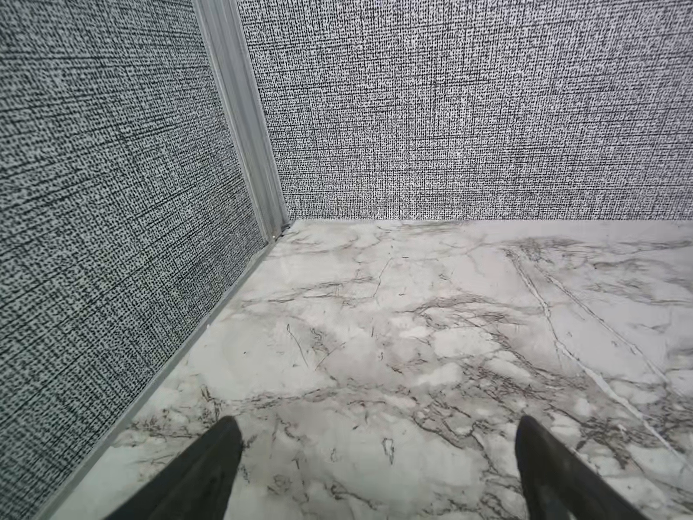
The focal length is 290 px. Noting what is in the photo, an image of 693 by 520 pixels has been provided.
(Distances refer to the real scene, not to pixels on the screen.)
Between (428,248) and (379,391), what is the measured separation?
21.7 cm

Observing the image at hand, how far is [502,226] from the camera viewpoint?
417mm

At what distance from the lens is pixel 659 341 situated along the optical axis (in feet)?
0.745

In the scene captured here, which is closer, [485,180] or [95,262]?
[95,262]

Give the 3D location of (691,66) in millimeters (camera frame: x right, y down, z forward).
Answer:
(430, -227, 327)

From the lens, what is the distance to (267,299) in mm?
354

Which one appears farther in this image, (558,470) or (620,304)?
(620,304)

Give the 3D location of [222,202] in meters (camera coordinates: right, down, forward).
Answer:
(-0.184, -0.080, 0.462)

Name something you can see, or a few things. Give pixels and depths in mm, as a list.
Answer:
- side wall [80,225]: 290 mm

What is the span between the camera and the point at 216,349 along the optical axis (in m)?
0.300

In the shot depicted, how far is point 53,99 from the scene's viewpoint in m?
0.272

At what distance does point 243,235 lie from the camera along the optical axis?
0.510 meters

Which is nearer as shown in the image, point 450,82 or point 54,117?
point 54,117

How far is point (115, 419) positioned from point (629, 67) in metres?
0.704

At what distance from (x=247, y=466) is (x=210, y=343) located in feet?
0.440

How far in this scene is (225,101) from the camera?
464 millimetres

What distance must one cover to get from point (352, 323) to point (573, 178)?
1.290 feet

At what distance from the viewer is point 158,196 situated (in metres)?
0.363
